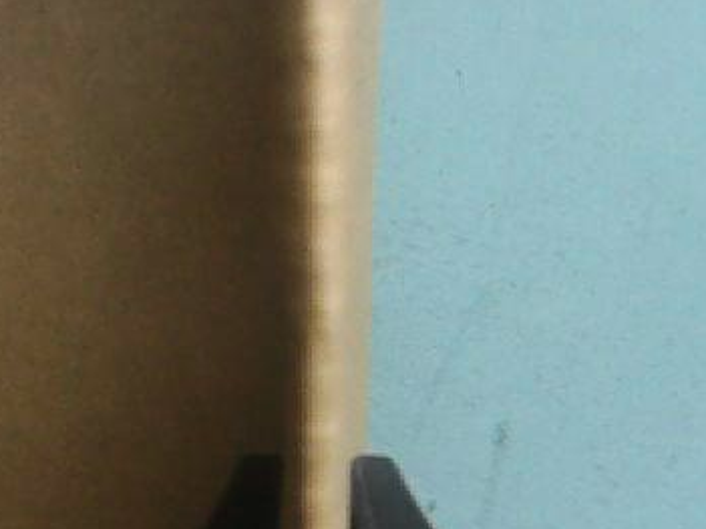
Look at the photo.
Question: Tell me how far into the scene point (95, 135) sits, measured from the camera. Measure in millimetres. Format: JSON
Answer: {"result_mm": 159}

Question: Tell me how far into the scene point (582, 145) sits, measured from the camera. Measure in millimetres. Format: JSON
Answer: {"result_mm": 410}

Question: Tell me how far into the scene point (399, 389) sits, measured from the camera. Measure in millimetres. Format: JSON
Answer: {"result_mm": 376}

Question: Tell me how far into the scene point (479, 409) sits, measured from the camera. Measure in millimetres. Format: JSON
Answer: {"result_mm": 380}

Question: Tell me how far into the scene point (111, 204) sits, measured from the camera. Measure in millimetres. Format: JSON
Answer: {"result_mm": 161}

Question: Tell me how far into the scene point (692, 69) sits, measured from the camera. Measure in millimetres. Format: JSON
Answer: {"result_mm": 426}

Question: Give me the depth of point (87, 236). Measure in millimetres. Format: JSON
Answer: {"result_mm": 162}

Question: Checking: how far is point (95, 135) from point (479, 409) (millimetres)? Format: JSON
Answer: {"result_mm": 251}

